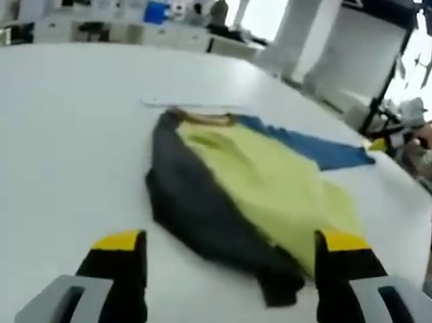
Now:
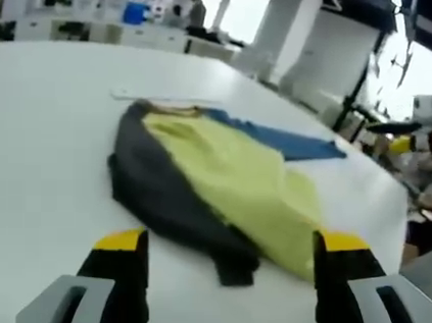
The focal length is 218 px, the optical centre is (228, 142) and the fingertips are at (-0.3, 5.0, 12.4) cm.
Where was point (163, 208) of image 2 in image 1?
[208, 230]
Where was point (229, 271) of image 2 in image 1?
[273, 291]
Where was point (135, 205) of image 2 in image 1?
[178, 227]
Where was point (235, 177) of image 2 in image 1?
[274, 191]
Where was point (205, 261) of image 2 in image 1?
[250, 282]
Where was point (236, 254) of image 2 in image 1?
[281, 274]
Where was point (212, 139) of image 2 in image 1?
[249, 149]
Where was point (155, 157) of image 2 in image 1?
[194, 172]
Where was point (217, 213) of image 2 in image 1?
[261, 233]
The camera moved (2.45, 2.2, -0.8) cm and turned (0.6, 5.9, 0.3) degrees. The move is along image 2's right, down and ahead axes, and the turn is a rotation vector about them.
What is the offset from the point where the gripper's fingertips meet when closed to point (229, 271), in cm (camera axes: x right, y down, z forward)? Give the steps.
In image 1: (273, 291)
Lens distortion: too large to triangulate
Estimated depth ≈ 18.1 cm
Right of the camera ≈ 0.1 cm
Down from the camera ≈ 12.4 cm
From the fingertips = (right, down, depth) − fingertips = (0.1, 12.4, 18.1) − (-0.3, 5.0, 12.4) = (0.4, 7.4, 5.7) cm
Between the fingers? no
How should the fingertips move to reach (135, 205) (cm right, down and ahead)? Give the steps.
In image 1: (178, 227)
Lens distortion: large, but it has little effect on this depth
Corrected for the turn = (178, 227) rotated by (-0.6, -5.9, -0.3) degrees = (154, 233)
Parallax in y = 233 − 205 = 28 px
Pixels from centre = 233 − 142 = 91 px
Depth = (focal length × move down − pixels from centre × move ahead) / parallax = (218 × 2.2 − 91 × (-0.8)) / 28 = (479.6 − (-72.8)) / 28 = 552.4 / 28 = 19.7 cm
Right of the camera ≈ -9.4 cm
Down from the camera ≈ 6.4 cm
From the fingertips = (right, down, depth) − fingertips = (-9.4, 6.4, 19.7) − (-0.3, 5.0, 12.4) = (-9.1, 1.4, 7.3) cm
Between the fingers? no
